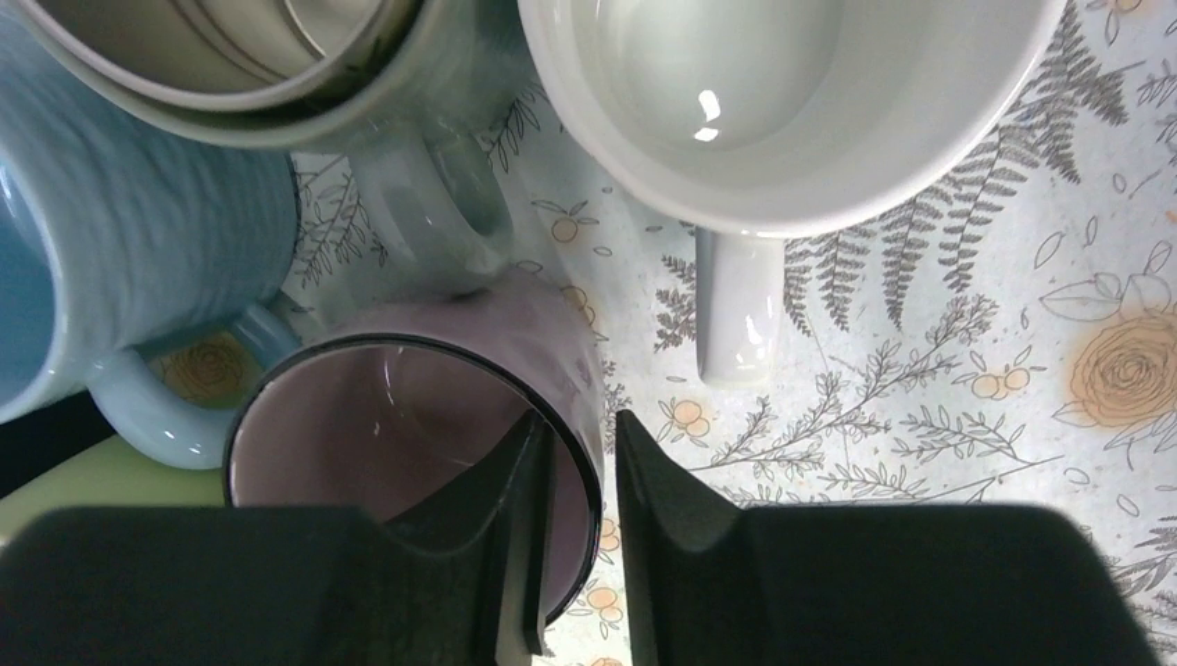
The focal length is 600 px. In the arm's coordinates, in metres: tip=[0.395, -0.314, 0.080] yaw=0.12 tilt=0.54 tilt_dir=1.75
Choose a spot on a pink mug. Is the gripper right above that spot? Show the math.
Pink mug: at (386, 408)
Where the gripper would land: (582, 414)
Gap right in the picture: about -0.074 m
Gap up in the picture: about -0.026 m
Picture right, in the arm's axes = (cos(yaw), sin(yaw)) = (cos(0.12), sin(0.12)) = (0.993, 0.120)
Picture up, in the arm's axes = (-sin(yaw), cos(yaw)) = (-0.120, 0.993)
Move = gap right * picture right + gap up * picture up = -0.074 * (0.993, 0.120) + (-0.026) * (-0.120, 0.993) = (-0.070, -0.035) m
New position = tip + move = (0.395, -0.314) + (-0.070, -0.035) = (0.325, -0.349) m
Distance to move = sqrt((-0.070)^2 + (-0.035)^2) = 0.078 m
Lined up (within 0.02 m)? 0.078 >= 0.02, so no
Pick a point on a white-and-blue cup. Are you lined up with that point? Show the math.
White-and-blue cup: at (149, 215)
Where the gripper would land: (582, 414)
Gap right in the picture: about -0.103 m
Gap up in the picture: about 0.049 m
Picture right, in the arm's axes = (cos(yaw), sin(yaw)) = (cos(0.12), sin(0.12)) = (0.993, 0.120)
Picture up, in the arm's axes = (-sin(yaw), cos(yaw)) = (-0.120, 0.993)
Move = gap right * picture right + gap up * picture up = -0.103 * (0.993, 0.120) + 0.049 * (-0.120, 0.993) = (-0.108, 0.036) m
New position = tip + move = (0.395, -0.314) + (-0.108, 0.036) = (0.287, -0.278) m
Distance to move = sqrt((-0.108)^2 + 0.036^2) = 0.114 m
Lined up (within 0.02 m)? 0.114 >= 0.02, so no
